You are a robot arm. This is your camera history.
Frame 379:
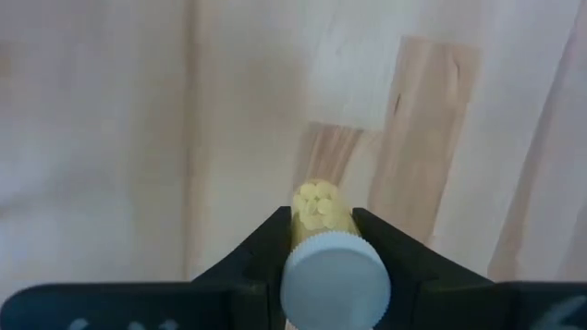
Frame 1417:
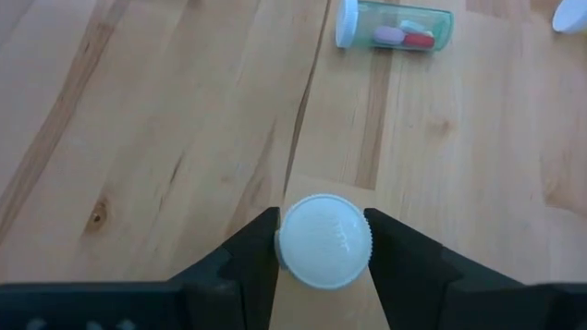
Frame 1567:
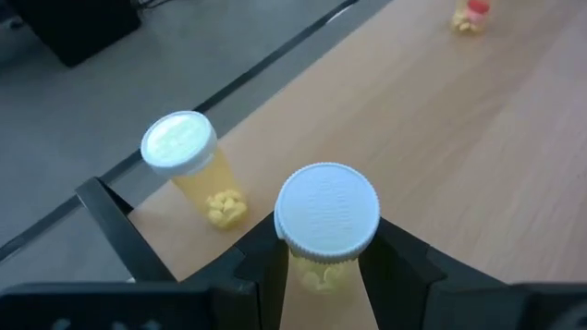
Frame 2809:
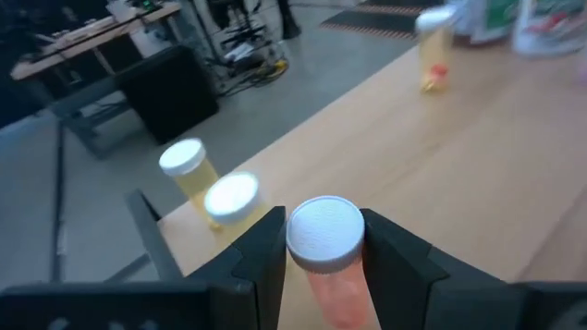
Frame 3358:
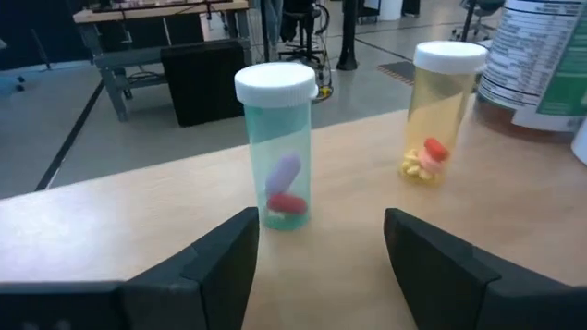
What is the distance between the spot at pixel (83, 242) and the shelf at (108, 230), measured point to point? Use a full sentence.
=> The distance separating the spot at pixel (83, 242) and the shelf at (108, 230) is roughly 0.9 centimetres.
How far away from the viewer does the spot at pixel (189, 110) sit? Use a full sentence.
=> In this image, the depth of the spot at pixel (189, 110) is roughly 242.0 centimetres.
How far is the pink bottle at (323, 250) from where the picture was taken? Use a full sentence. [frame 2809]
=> The depth of the pink bottle at (323, 250) is 8.9 centimetres.
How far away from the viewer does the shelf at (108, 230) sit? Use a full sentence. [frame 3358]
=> Seen from the camera, the shelf at (108, 230) lies at a depth of 11.8 centimetres.
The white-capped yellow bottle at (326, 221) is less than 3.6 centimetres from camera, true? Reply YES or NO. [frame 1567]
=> NO
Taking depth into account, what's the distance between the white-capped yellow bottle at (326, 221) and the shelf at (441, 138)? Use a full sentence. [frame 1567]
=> The estimated distance from the shelf at (441, 138) to the white-capped yellow bottle at (326, 221) is 12.3 centimetres.
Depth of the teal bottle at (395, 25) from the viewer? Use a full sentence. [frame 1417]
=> Seen from the camera, the teal bottle at (395, 25) lies at a depth of 17.2 centimetres.
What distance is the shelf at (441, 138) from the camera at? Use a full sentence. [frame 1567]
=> The photo places the shelf at (441, 138) at a depth of 16.6 centimetres.
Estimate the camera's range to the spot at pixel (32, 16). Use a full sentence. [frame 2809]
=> The photo places the spot at pixel (32, 16) at a depth of 221.6 centimetres.
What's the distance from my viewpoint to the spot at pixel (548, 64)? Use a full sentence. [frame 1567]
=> From the lens, the spot at pixel (548, 64) is about 18.5 centimetres away.
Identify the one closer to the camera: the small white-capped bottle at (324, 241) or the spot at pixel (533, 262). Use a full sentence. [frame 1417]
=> Of the small white-capped bottle at (324, 241) and the spot at pixel (533, 262), the camera is closer to the small white-capped bottle at (324, 241).
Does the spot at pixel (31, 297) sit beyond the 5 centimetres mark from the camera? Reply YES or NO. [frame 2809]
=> NO
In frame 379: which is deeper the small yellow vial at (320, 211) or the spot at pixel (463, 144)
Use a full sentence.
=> In terms of distance to the camera, between the small yellow vial at (320, 211) and the spot at pixel (463, 144) the larger belongs to the spot at pixel (463, 144).
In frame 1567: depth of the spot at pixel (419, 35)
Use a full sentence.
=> Relative to the camera, the spot at pixel (419, 35) sits at a depth of 21.7 centimetres.
